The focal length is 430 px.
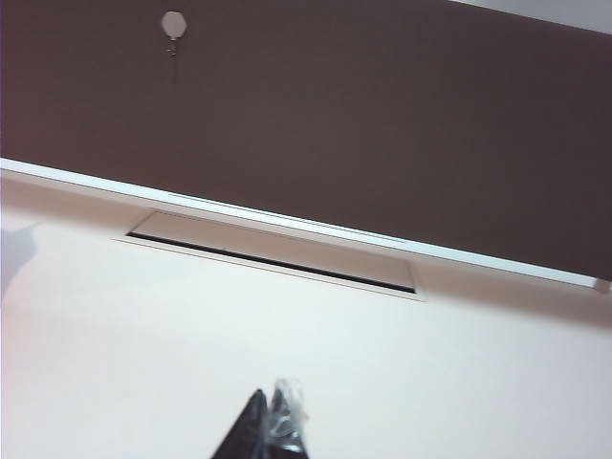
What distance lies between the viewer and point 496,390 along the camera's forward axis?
0.403 meters

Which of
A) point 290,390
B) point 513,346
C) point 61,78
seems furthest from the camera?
point 61,78

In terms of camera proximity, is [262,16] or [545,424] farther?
[262,16]

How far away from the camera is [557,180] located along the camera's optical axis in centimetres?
61.0

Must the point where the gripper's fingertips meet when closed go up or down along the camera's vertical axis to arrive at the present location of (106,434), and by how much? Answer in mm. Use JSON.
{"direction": "down", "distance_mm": 97}

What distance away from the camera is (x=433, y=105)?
583mm

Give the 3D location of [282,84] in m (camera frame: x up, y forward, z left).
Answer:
(0.193, 0.585, 0.039)

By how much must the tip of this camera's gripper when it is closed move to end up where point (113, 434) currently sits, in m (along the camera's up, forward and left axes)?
(-0.098, 0.190, 0.121)

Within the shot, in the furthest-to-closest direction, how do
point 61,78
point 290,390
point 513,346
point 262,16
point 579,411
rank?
point 61,78, point 262,16, point 513,346, point 579,411, point 290,390

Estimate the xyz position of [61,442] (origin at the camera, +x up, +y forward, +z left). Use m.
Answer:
(-0.134, 0.273, 0.157)

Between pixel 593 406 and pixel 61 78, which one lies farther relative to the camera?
pixel 61 78

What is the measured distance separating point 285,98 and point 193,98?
0.417ft

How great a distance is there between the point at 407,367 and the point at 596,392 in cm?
19.4

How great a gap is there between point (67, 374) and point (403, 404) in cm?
26.3

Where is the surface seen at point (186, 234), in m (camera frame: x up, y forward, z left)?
(-0.009, 0.575, 0.165)

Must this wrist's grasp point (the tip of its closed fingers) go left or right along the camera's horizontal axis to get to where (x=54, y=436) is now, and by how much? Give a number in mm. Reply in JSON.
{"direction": "left", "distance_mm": 153}

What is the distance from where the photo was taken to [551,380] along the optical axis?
17.14 inches

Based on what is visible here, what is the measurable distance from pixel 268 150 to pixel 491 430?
43.6cm

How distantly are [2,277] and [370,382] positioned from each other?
361 millimetres

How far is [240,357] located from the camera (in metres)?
0.378

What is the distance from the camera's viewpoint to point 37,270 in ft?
1.448

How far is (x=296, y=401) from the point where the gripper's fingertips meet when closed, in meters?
0.268

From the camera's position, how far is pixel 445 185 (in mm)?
624

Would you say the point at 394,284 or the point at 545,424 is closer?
the point at 545,424

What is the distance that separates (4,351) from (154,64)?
1.328 feet

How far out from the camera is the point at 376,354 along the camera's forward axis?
42.0 cm

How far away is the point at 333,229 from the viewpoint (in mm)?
661
